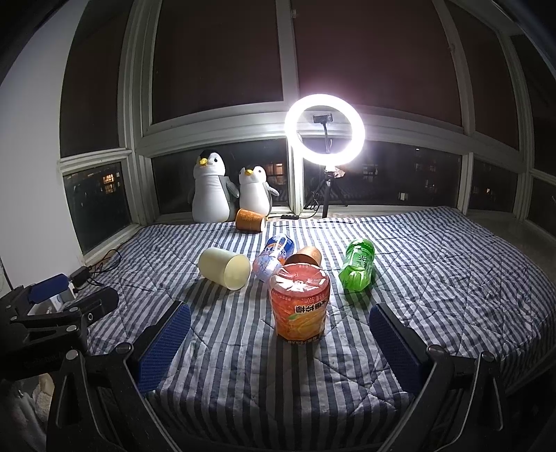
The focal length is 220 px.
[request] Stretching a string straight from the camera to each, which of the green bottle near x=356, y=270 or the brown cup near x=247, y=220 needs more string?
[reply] The brown cup
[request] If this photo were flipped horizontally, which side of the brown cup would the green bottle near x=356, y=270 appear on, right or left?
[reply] Left
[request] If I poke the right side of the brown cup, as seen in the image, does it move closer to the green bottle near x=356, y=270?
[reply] No
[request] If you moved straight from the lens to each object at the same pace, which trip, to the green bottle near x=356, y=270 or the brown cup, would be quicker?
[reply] The green bottle
